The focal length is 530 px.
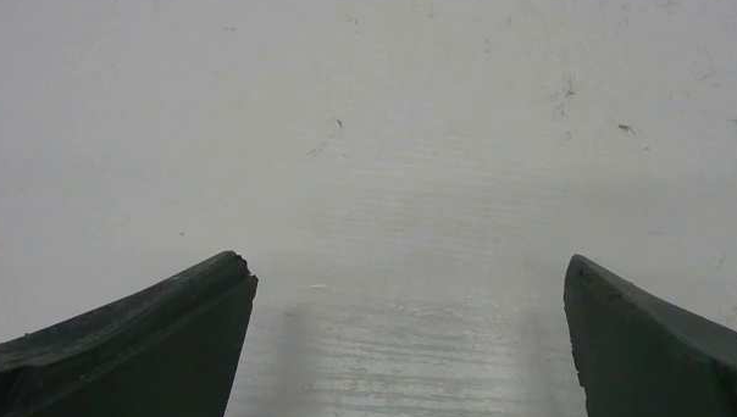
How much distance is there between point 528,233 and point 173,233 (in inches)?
5.27

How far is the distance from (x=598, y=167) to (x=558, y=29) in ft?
0.237

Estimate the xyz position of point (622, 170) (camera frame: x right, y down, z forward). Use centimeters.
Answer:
(10.1, -1.5, 19.9)

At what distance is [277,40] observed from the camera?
244mm

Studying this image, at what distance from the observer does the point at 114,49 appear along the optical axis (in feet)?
0.821

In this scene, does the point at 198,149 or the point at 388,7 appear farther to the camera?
the point at 388,7

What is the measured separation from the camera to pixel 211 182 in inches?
8.48

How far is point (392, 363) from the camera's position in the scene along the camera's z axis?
17.9 centimetres

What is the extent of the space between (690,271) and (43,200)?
9.76 inches

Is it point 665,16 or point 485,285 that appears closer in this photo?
point 485,285

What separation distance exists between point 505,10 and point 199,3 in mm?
145

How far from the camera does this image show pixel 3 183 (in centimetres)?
22.4

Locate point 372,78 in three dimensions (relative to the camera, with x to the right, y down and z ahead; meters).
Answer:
(0.002, -0.056, 0.230)

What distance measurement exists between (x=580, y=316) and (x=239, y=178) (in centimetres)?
14.0

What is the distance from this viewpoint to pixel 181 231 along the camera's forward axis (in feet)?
0.681

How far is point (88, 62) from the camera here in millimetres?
248

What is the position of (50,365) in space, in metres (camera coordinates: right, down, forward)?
(-0.042, 0.021, 0.073)

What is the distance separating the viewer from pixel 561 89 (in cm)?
21.8

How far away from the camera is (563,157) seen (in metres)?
0.204

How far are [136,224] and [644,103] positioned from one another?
0.691 feet

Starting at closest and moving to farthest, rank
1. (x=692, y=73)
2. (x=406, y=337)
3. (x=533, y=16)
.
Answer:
(x=406, y=337), (x=692, y=73), (x=533, y=16)

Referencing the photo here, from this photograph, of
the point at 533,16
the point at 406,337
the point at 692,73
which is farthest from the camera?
the point at 533,16
